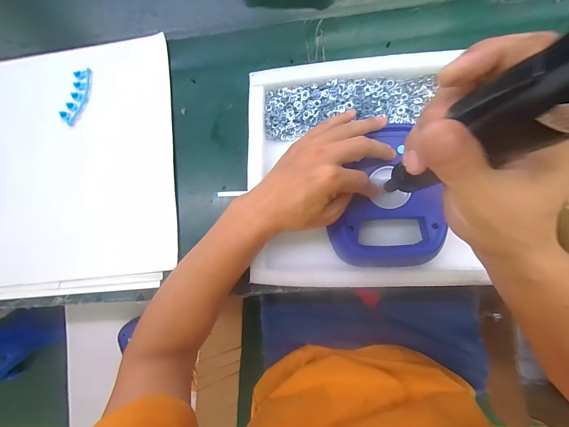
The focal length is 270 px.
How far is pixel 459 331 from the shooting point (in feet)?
1.687

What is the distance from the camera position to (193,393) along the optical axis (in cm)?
76.2

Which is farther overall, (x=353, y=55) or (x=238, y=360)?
(x=238, y=360)

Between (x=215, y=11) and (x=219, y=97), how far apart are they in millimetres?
154

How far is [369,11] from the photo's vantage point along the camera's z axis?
0.416 m

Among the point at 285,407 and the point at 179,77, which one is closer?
the point at 285,407

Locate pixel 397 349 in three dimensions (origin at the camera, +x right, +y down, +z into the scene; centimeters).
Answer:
(18.7, 22.7, 44.8)

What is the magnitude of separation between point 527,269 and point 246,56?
0.437 meters

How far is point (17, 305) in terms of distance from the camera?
1.371ft

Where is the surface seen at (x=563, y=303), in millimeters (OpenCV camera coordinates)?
(208, 67, 201)

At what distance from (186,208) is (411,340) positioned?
1.674ft

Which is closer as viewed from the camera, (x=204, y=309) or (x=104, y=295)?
(x=204, y=309)

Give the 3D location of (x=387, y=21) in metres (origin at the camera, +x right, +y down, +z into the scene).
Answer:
(0.157, -0.291, 0.409)

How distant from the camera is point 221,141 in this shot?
0.421 meters

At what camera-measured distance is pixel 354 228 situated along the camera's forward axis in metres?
0.328

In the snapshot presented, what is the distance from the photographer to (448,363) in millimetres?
511

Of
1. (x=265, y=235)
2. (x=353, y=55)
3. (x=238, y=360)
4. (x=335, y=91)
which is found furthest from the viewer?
(x=238, y=360)

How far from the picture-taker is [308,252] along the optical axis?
1.156 ft

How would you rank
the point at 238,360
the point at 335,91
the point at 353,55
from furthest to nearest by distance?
the point at 238,360
the point at 353,55
the point at 335,91

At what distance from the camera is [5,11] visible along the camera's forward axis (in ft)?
1.774

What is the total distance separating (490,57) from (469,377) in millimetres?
564

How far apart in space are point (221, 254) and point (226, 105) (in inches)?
9.48

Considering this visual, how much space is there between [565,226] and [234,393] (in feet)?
3.040
